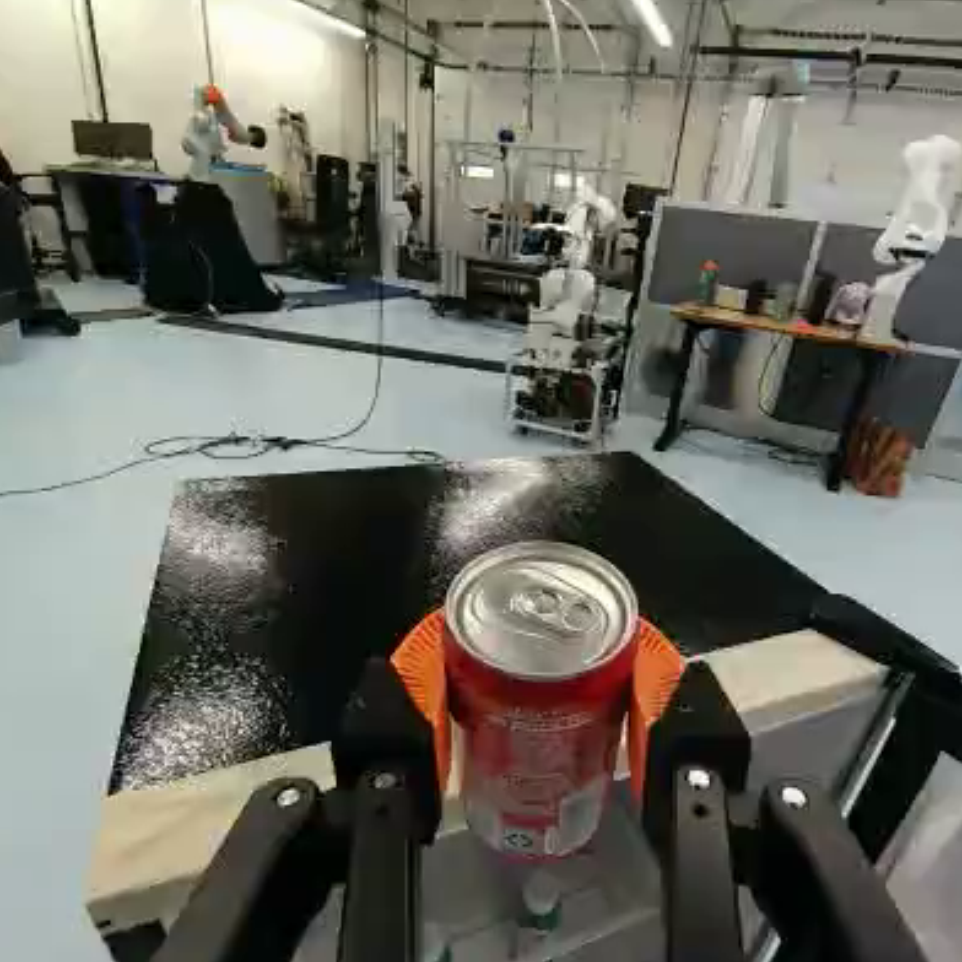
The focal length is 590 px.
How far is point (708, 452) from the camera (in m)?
3.338
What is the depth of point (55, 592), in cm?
156.3
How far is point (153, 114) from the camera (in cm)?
563.7
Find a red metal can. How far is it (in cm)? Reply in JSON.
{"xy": [541, 614], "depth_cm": 17.8}
